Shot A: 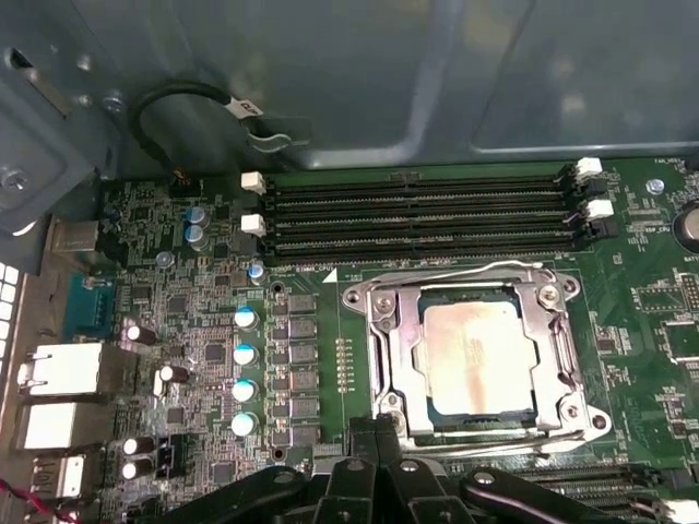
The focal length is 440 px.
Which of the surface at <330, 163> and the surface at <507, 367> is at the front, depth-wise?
Should be the surface at <507, 367>.
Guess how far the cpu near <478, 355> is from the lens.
The depth is 6.7 in.
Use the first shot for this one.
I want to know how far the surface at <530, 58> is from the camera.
About 5.8 in.
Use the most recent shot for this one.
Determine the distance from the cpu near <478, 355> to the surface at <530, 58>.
Roughly 4.3 in.
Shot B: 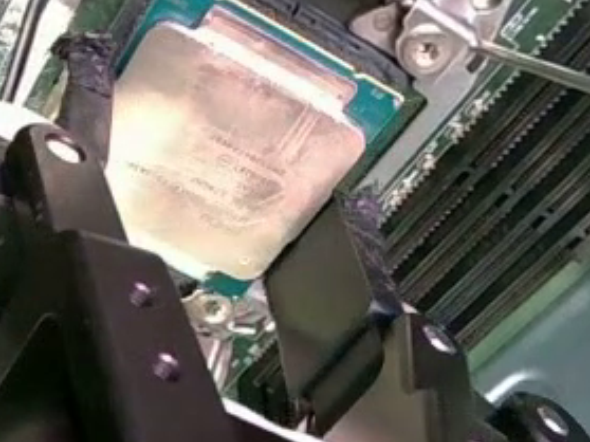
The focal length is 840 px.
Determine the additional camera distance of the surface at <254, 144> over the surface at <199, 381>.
My estimate is 2.6 in.
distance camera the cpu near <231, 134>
Estimated at 5.6 in.
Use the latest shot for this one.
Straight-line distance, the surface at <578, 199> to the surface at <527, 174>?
It's about 0.5 in.
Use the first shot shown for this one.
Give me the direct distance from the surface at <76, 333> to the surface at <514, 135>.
Around 8.0 in, point to point.
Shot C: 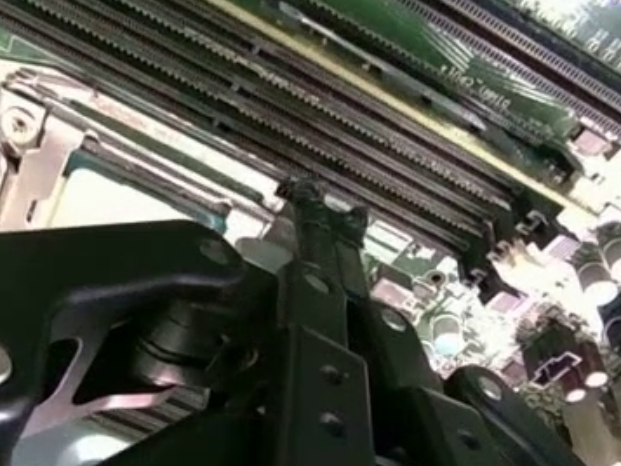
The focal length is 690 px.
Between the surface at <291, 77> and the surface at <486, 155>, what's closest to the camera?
Going with the surface at <486, 155>.
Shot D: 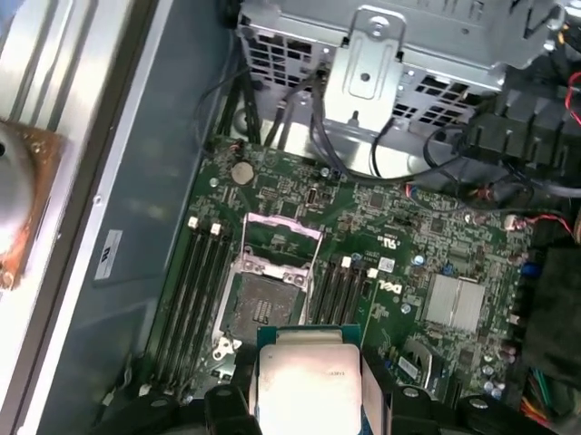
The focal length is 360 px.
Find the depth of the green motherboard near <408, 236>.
Approximately 12.6 in.
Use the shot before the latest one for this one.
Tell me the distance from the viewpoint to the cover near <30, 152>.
Estimated at 6.5 in.
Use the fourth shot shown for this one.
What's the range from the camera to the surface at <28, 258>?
13.4 in or so.
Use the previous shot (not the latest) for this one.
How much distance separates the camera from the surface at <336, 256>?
5.6 in from the camera.
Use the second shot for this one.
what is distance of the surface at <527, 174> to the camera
6.9 in or so.
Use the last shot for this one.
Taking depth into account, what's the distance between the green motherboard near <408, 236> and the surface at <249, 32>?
It comes to 8.4 in.
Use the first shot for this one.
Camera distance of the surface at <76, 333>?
Depth: 6.8 in.
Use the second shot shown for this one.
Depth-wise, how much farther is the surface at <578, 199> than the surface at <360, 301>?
I'd say 1.9 in.
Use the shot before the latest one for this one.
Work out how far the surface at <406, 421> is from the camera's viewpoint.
About 3.8 in from the camera.
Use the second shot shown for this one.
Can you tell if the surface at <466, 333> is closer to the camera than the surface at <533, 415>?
no
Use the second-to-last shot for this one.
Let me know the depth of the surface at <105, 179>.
About 6.6 in.
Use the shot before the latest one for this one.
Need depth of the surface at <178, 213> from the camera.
That's 6.7 in.
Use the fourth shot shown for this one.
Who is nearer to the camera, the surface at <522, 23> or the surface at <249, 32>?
The surface at <522, 23>, it seems.
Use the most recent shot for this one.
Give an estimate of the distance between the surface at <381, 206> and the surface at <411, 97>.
About 3.7 in apart.
